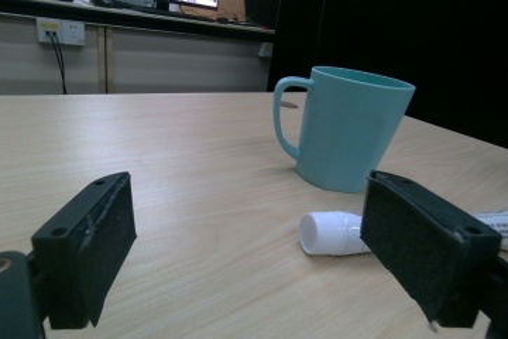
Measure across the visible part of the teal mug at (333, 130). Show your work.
Real span ≈ 12.0 cm
Opposite edges: (320, 186), (349, 70)
Apparent span = √((349 − 320)² + (186 − 70)²) = 120 px
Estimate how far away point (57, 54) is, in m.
1.24
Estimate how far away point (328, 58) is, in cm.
117.1
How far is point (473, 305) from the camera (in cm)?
6.6
